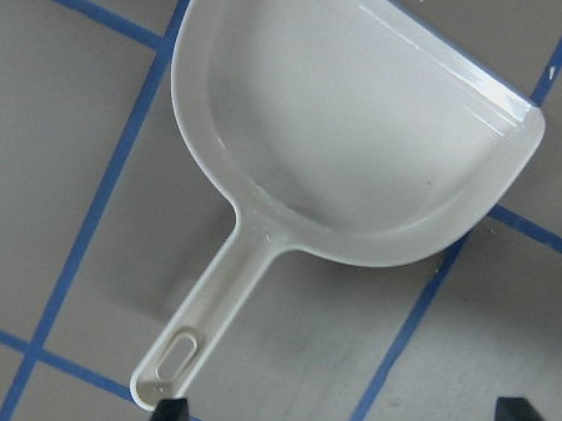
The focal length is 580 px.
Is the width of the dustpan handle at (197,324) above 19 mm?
yes
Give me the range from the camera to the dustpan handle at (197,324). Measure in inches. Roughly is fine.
14
